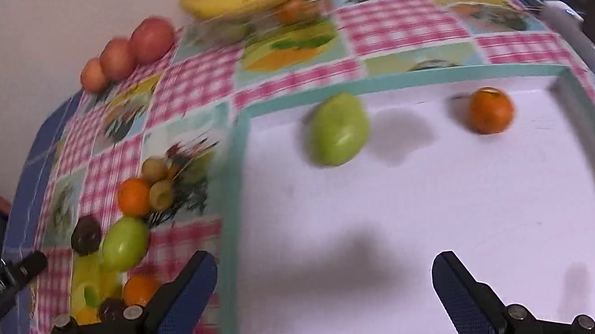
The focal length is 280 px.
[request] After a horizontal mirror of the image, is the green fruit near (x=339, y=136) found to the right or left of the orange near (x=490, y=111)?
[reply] Right.
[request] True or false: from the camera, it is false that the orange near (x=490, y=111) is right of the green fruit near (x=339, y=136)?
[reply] False.
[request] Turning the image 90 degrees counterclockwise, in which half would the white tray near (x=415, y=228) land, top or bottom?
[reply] Top.
